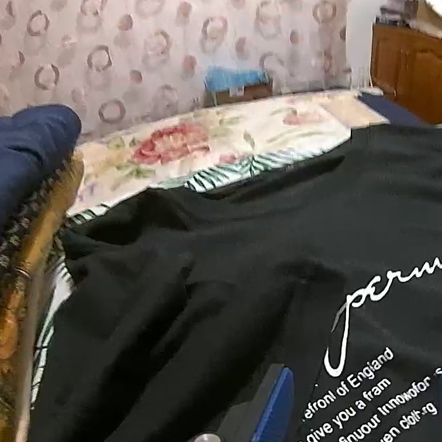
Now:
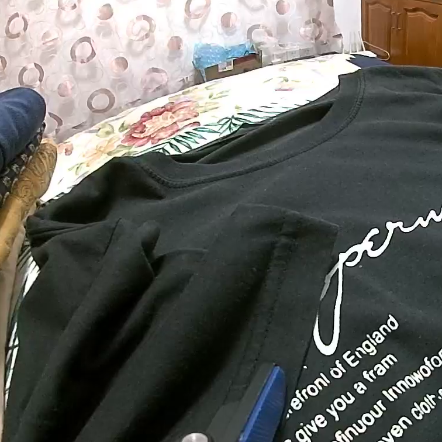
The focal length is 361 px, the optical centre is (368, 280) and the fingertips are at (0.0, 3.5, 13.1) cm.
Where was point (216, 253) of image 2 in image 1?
[245, 287]
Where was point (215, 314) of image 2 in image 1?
[240, 338]
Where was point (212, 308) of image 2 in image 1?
[238, 333]
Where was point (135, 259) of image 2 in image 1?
[175, 284]
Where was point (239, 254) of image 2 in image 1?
[266, 290]
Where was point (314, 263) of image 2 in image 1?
[327, 302]
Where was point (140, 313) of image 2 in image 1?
[176, 331]
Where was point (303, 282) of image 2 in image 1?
[317, 317]
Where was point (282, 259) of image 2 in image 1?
[301, 297]
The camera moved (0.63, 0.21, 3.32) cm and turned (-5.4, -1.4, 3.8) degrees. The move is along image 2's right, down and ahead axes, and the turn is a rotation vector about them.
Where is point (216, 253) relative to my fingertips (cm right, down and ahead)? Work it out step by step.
Same point in image 1: (245, 287)
Lens distortion: too large to triangulate
Estimated depth ≈ 13.6 cm
Right of the camera ≈ -6.2 cm
Down from the camera ≈ -1.1 cm
Offset = (right, down, depth) - fingertips = (-6.2, -1.1, 13.6) - (0.0, 3.5, 13.1) = (-6.2, -4.6, 0.5) cm
Between the fingers? no
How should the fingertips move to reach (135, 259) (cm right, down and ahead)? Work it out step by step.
Same point in image 1: (175, 284)
Lens distortion: too large to triangulate
Estimated depth ≈ 13.5 cm
Right of the camera ≈ -10.3 cm
Down from the camera ≈ -0.9 cm
Offset = (right, down, depth) - fingertips = (-10.3, -0.9, 13.5) - (0.0, 3.5, 13.1) = (-10.3, -4.4, 0.4) cm
Between the fingers? no
